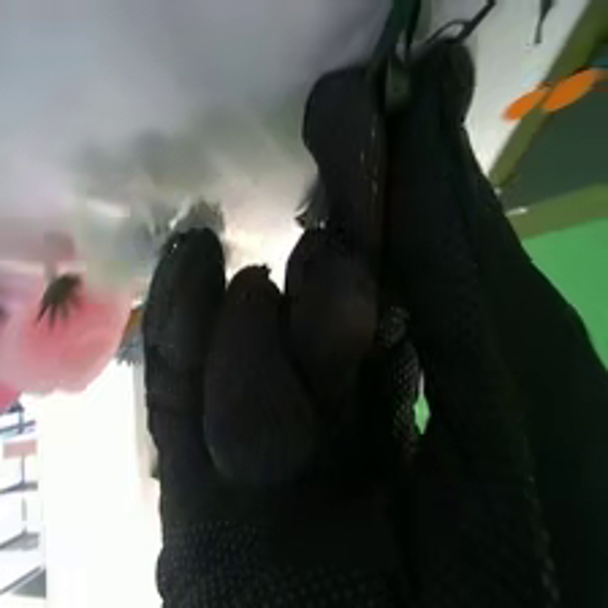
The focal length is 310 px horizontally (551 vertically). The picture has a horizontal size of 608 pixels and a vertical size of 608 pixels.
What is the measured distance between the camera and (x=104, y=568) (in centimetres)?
260.5

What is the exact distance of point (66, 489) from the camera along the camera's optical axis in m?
2.638

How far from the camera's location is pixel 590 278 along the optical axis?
3.046 ft

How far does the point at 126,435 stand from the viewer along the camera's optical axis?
2.712 metres

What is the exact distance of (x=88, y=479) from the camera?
2.655 metres

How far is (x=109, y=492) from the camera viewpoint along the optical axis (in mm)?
2659

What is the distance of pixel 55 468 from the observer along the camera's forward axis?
264.7 cm

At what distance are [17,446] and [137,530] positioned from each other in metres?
2.102

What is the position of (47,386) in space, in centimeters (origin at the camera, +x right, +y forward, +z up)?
(-10.4, 12.1, -1.9)

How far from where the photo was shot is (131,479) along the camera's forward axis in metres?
2.685

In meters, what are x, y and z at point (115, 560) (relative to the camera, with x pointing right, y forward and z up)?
(-1.649, 2.615, -1.253)

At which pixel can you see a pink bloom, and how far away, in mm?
(82, 332), 124 mm

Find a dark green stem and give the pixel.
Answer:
[403, 20]

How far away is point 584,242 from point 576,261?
1.51 inches
